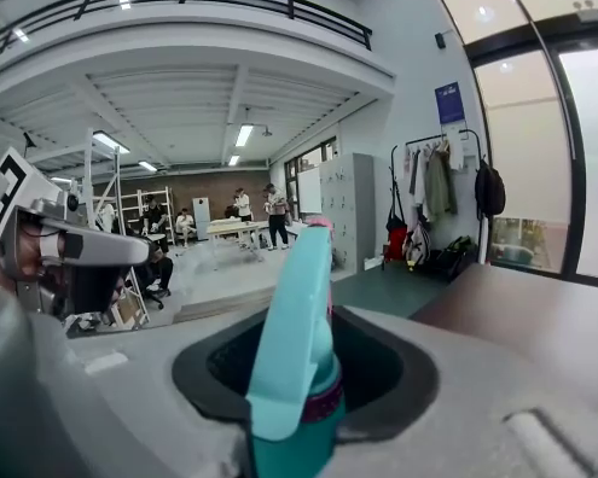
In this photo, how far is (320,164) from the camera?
289.3 cm

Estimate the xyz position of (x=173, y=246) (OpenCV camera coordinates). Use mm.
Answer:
(-3772, 312, 4977)

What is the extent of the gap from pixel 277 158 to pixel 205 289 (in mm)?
4402

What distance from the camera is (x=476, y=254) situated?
1258mm

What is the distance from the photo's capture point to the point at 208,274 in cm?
311.8

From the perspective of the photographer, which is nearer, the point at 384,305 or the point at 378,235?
the point at 384,305

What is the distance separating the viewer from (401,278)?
1791 mm

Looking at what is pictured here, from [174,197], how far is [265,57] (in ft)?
17.97

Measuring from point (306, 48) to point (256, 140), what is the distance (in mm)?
3150

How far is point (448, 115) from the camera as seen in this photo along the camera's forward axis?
1288 millimetres

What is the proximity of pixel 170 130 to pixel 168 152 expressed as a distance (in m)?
1.46

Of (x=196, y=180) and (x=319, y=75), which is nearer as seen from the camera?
(x=319, y=75)

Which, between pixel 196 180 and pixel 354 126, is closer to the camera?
pixel 354 126

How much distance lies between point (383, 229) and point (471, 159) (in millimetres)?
1476

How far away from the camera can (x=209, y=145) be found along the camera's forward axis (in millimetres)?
3937

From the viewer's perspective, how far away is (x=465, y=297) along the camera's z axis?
0.926ft

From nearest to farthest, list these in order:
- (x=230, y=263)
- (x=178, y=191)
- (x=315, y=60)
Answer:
(x=315, y=60), (x=230, y=263), (x=178, y=191)

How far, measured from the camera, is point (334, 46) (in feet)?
4.09

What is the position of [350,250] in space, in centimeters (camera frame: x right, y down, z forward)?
(76.8, 18.0, 265.5)

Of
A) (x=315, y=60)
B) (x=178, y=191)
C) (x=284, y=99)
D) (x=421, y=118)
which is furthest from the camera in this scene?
(x=178, y=191)

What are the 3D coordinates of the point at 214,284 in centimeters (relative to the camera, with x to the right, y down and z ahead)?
(-131.7, 72.4, 273.9)

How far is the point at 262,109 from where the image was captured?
259.0cm

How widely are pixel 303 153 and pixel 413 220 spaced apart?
3.58 m
